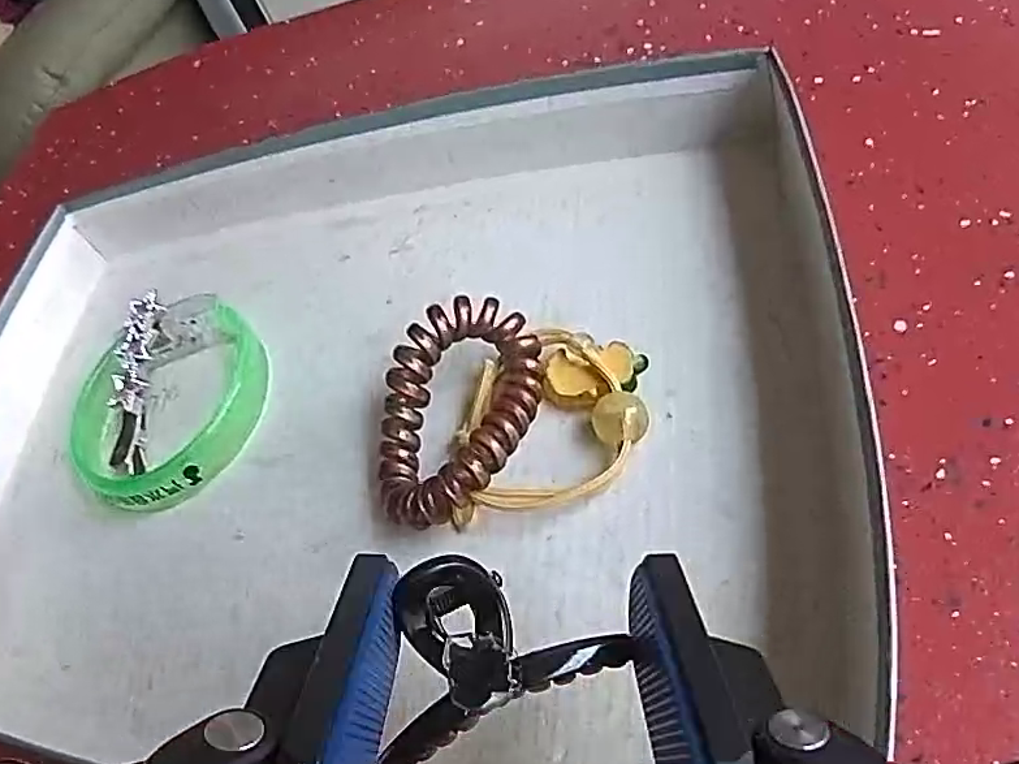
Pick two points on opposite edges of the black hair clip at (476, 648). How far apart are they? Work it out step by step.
Real size ≈ 2.5 cm
Opposite edges: (431, 559), (504, 704)
Apparent size = √((504 - 431)² + (704 - 559)²) = 162 px
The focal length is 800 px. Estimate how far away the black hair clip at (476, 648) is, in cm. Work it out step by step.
Depth = focal length × real size / apparent size = 800 × 2.5 / 162 = 12.3 cm
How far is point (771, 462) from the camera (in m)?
0.179
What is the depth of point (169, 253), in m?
0.305
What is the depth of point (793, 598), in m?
0.159
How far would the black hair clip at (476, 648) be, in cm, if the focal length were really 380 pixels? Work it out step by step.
Depth = focal length × real size / apparent size = 380 × 2.5 / 162 = 5.9 cm
